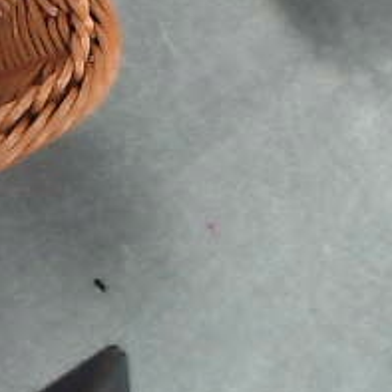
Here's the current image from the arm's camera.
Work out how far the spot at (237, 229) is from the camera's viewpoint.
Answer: About 33.4 cm
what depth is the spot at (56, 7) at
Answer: About 28.2 cm
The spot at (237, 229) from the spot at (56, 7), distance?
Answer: About 10.4 cm
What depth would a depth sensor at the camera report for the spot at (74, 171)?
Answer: About 32.8 cm
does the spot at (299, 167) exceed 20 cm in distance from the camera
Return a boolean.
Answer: True
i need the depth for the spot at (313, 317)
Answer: About 33.1 cm
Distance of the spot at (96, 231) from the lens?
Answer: About 32.4 cm
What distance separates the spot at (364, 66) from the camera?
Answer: About 36.4 cm
